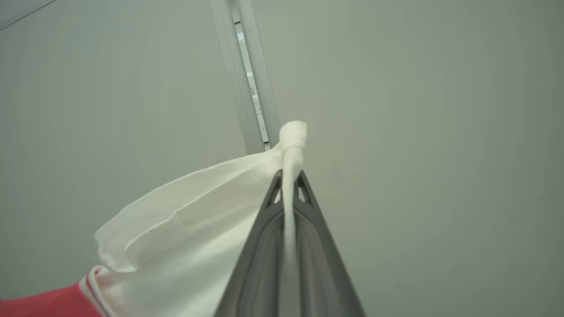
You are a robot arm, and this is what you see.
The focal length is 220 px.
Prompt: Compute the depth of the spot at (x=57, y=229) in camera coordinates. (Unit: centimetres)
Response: 48.1 cm

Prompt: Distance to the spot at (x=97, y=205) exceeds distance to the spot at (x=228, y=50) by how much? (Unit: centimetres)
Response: 6.3 cm

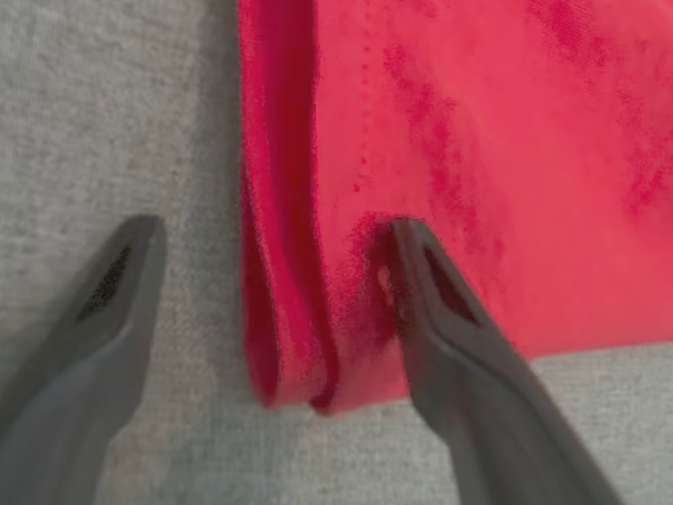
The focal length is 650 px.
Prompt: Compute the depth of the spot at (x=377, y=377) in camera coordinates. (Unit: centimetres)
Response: 11.0 cm

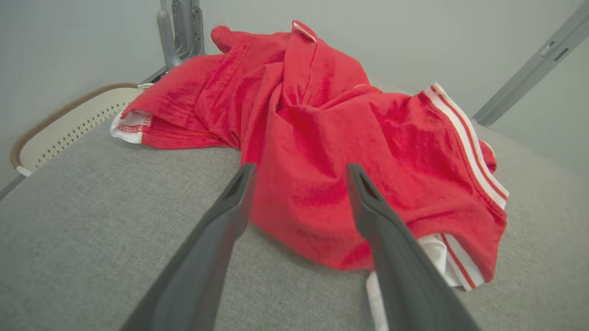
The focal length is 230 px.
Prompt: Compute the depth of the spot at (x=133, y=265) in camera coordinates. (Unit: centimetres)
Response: 14.5 cm

